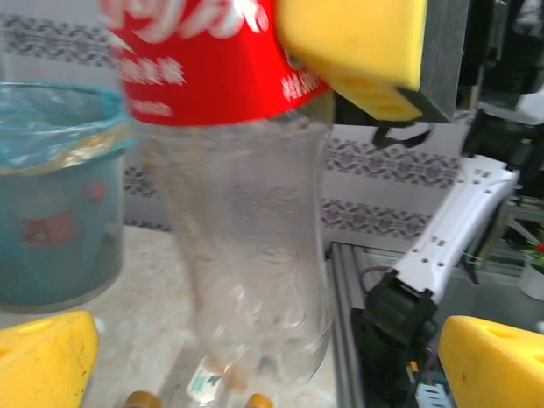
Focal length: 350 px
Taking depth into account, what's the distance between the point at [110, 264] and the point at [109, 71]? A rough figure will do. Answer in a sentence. The actual distance between the point at [110, 264] and the point at [109, 71] is close to 15 in.
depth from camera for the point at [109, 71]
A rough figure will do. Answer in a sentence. From the viewpoint of this photo, the point at [109, 71] is 26 in away.
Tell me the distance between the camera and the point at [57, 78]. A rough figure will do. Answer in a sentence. Measured from the camera, the point at [57, 78] is 26 in away.
